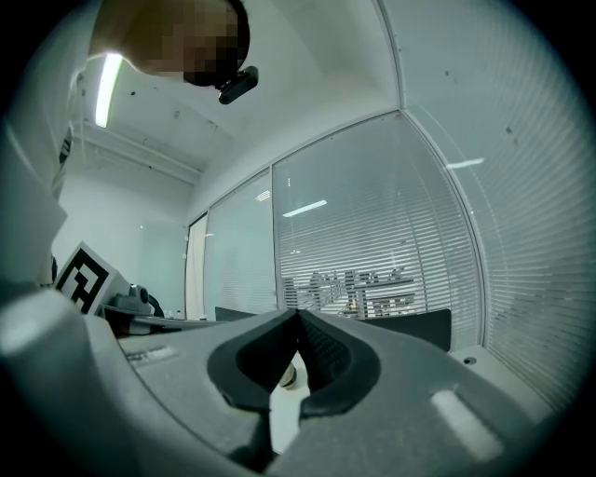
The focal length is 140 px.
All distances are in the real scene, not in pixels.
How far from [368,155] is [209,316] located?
88.02 inches

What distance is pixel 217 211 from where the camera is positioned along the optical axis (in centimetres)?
167.8

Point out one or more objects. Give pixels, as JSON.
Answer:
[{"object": "case", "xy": [291, 374]}]

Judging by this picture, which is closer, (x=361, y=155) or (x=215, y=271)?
(x=361, y=155)

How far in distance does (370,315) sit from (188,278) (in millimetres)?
2612

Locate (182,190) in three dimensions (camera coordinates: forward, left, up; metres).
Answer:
(2.263, 2.360, 0.968)

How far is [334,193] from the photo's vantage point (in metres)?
0.898

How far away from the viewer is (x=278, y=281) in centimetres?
99.0

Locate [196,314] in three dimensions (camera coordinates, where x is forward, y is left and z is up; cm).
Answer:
(167.5, 154.7, -112.9)

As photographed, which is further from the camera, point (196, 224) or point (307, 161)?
point (196, 224)

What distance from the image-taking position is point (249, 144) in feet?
5.300

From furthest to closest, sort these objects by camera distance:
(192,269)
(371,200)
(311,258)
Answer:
(192,269) → (311,258) → (371,200)

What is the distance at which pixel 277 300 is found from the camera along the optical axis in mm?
966

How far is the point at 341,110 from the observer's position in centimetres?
99.7

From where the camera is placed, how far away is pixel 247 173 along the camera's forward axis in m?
1.460

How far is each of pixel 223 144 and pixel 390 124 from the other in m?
2.527

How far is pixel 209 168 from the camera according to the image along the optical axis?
222.0cm

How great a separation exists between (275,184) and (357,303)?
1103 millimetres
